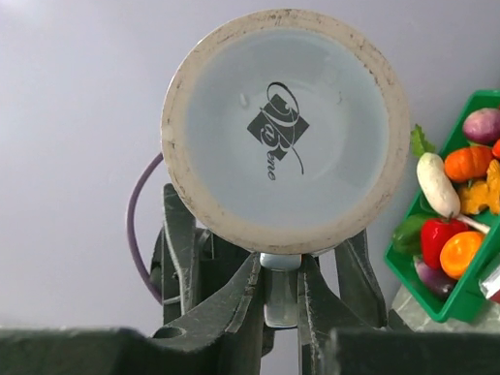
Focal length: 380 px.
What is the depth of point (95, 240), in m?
0.730
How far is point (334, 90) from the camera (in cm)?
10.5
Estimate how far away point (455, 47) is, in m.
0.746
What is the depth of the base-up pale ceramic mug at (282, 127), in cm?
10.1
